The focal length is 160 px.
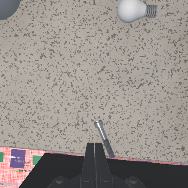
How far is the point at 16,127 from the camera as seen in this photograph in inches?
6.85

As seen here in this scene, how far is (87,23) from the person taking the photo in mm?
174

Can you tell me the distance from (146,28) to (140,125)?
0.340 feet

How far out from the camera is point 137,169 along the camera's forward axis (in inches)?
31.17

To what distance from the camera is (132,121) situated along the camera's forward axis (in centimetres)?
17.7

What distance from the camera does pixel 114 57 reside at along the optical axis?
175mm

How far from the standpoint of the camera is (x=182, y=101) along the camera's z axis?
0.582 feet

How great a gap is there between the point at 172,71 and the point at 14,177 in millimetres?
998

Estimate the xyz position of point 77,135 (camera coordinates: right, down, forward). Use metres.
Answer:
(-0.018, 0.044, 0.176)

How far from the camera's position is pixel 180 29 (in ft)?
0.58

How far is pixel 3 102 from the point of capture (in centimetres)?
17.3

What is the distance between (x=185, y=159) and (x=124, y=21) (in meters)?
0.16

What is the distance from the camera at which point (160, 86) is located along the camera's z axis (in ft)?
0.58

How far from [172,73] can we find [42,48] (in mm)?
142

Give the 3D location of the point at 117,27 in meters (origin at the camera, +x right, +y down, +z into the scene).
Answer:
(0.024, -0.070, 0.175)

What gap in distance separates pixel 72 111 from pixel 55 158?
0.73 meters

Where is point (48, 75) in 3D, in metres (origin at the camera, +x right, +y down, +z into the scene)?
(-0.049, -0.020, 0.174)
